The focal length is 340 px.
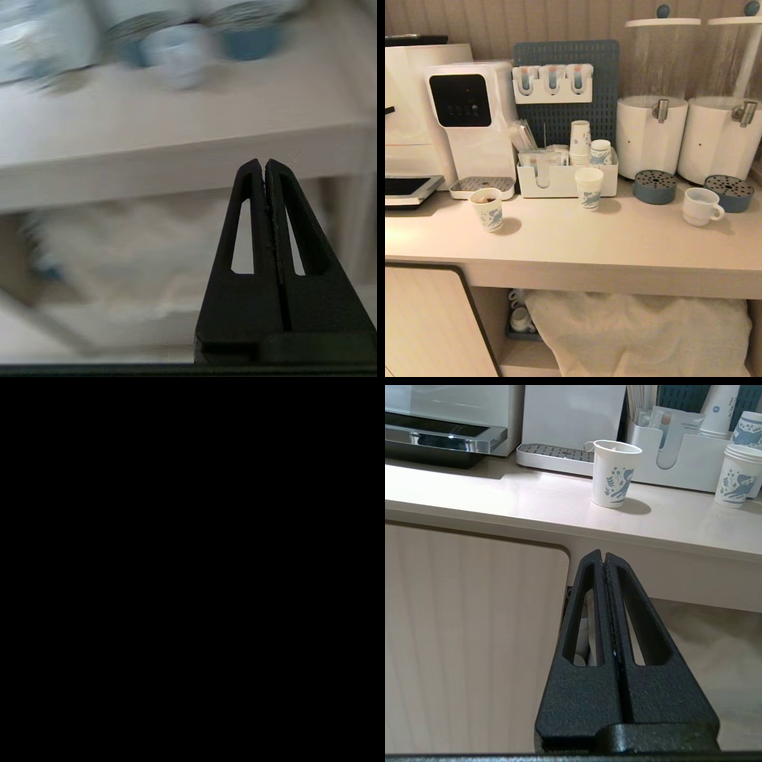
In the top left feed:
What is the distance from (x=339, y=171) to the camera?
0.48 meters

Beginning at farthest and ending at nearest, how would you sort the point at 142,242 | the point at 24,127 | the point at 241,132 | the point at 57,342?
the point at 57,342 > the point at 142,242 > the point at 24,127 > the point at 241,132

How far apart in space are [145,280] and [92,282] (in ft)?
0.42

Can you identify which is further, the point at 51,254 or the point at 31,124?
the point at 51,254

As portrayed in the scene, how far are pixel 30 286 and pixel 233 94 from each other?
782 millimetres

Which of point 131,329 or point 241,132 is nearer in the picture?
point 241,132

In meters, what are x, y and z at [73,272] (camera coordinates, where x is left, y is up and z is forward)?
(0.280, -0.208, 0.895)

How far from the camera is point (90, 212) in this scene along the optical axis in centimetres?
86.5

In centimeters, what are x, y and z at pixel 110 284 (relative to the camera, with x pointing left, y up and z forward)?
(19.3, -24.2, 90.0)

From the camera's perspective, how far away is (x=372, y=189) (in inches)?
19.60

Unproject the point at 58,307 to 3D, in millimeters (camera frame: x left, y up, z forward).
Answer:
(331, -308, 940)

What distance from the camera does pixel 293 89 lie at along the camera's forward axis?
478 millimetres

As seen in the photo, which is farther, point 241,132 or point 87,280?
point 87,280

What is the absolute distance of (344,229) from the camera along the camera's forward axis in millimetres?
638

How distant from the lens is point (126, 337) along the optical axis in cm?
109.8

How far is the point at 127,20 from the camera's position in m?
0.67

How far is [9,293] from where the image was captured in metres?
0.91

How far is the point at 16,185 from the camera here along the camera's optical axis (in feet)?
1.83

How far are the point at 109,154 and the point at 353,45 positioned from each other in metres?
0.38

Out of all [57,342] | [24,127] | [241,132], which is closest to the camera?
[241,132]

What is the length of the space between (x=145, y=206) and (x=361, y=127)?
50.9cm

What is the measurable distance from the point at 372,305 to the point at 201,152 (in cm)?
66.8

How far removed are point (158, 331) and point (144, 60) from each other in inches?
30.33
